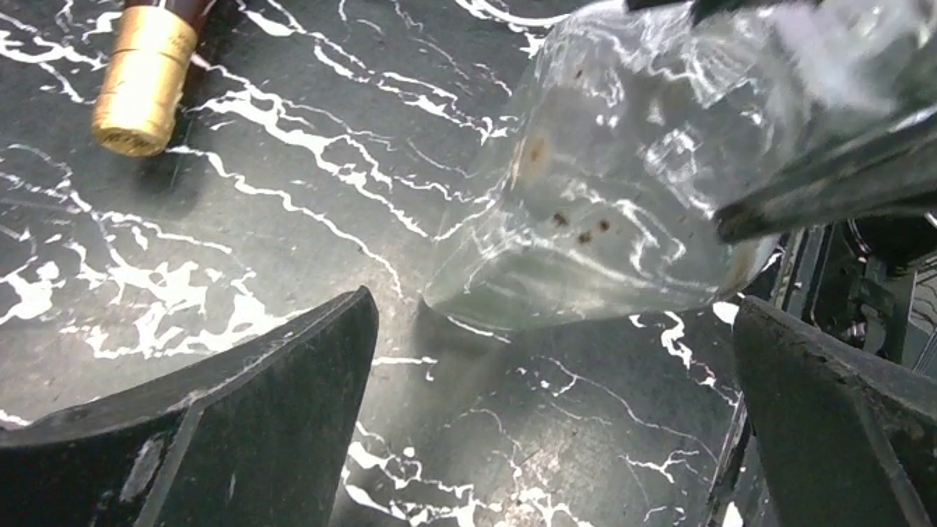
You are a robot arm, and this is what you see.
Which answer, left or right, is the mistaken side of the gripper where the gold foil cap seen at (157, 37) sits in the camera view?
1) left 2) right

2

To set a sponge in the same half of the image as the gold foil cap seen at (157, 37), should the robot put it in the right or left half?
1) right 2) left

2

